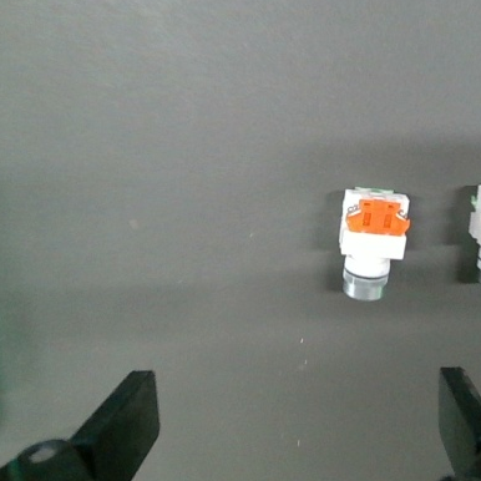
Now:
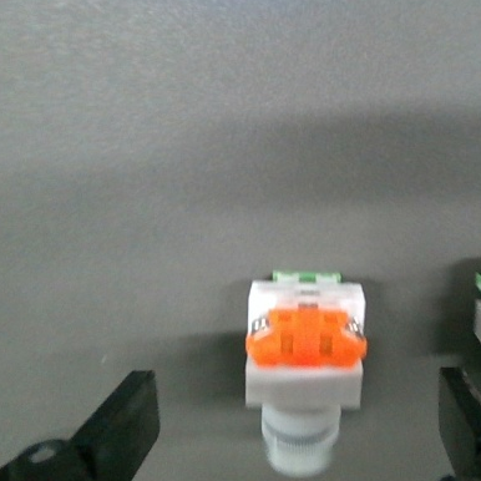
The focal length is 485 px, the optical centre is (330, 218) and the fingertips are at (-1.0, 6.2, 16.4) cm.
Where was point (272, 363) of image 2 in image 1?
[358, 230]
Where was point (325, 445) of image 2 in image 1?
[380, 282]
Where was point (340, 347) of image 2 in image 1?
[395, 223]
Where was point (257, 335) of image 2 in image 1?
[351, 213]
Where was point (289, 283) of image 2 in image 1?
[366, 191]
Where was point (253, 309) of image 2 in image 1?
[347, 203]
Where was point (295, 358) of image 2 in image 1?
[371, 228]
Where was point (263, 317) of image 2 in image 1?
[354, 205]
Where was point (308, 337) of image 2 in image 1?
[378, 216]
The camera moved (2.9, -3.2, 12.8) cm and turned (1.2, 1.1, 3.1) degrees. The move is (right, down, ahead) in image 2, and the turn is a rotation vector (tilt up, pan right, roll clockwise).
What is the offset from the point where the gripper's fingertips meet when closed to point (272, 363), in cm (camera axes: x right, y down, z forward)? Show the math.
In image 1: (358, 230)
Lens distortion: small
Corrected for the turn = (358, 230) rotated by (-1.2, -1.1, -3.1) degrees = (350, 239)
Parallax in y = 239 − 363 = -124 px
Pixels from centre = 239 − 218 = 21 px
Depth = (focal length × move down − pixels from centre × move ahead) ÷ parallax = (485 × (-3.2) − 21 × 12.8) ÷ (-124) = (-1552 − 268.8) ÷ (-124) = -1820.8 ÷ (-124) = 14.7 cm
Right of the camera = (x − centre x) × depth ÷ focal length = (272 − 330) × 14.7 ÷ 485 = -1.8 cm
Down from the camera = (y − centre y) × depth ÷ focal length = (363 − 218) × 14.7 ÷ 485 = 4.4 cm
Offset = (right, down, depth) − fingertips = (-1.8, 4.4, 14.7) − (-1.0, 6.2, 16.4) = (-0.8, -1.8, -1.7) cm
Is that point where the fingertips would close? no
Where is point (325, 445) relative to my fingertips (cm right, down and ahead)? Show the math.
In image 1: (380, 282)
Lens distortion: small
Corrected for the turn = (380, 282) rotated by (-1.2, -1.1, -3.1) degrees = (374, 290)
Parallax in y = 290 − 445 = -155 px
Pixels from centre = 290 − 218 = 72 px
Depth = (focal length × move down − pixels from centre × move ahead) ÷ parallax = (485 × (-3.2) − 72 × 12.8) ÷ (-155) = (-1552 − 921.6) ÷ (-155) = -2473.6 ÷ (-155) = 16.0 cm
Right of the camera = (x − centre x) × depth ÷ focal length = (325 − 330) × 16.0 ÷ 485 = -0.2 cm
Down from the camera = (y − centre y) × depth ÷ focal length = (445 − 218) × 16.0 ÷ 485 = 7.5 cm
Offset = (right, down, depth) − fingertips = (-0.2, 7.5, 16.0) − (-1.0, 6.2, 16.4) = (0.8, 1.3, -0.4) cm
Is that point where the fingertips would close? maybe
